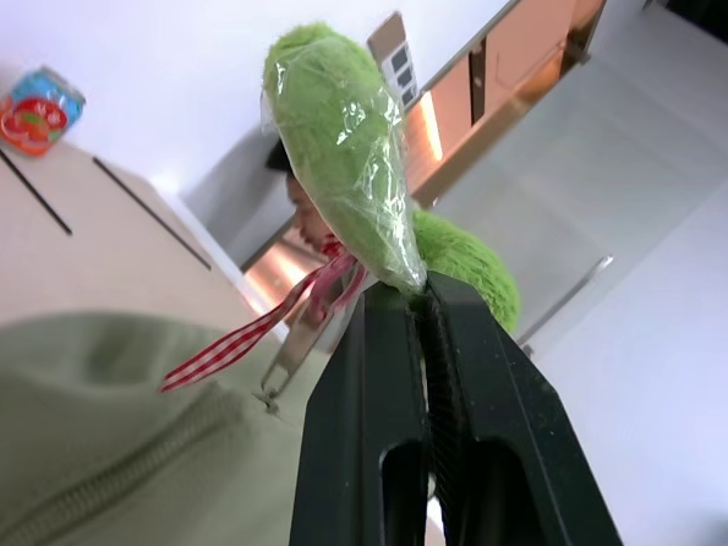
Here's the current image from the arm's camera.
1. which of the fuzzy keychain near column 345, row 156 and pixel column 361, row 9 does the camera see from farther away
Pixel column 361, row 9 is the farther one.
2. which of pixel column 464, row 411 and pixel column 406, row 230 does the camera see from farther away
Pixel column 406, row 230 is the farther one.
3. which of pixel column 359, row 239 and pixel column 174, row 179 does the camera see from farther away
Pixel column 174, row 179 is the farther one.
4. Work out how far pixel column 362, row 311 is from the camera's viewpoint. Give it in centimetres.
Its depth is about 7.4 centimeters.
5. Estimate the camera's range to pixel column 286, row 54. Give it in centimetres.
8.2 centimeters.
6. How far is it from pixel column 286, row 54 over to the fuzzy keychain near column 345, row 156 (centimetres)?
Approximately 2.1 centimeters.
